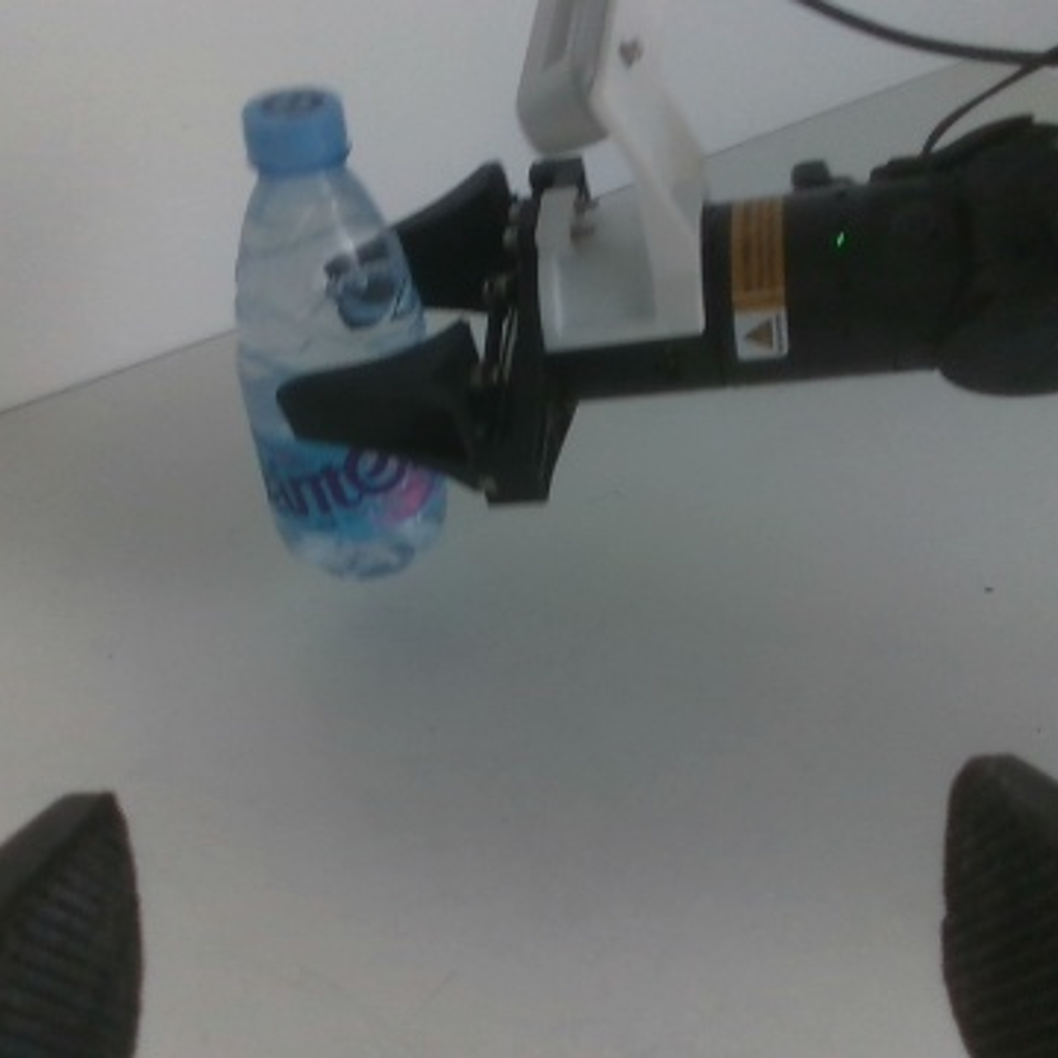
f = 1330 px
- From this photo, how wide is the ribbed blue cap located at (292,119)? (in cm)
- about 3 centimeters
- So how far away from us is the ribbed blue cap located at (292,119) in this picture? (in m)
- about 0.38 meters
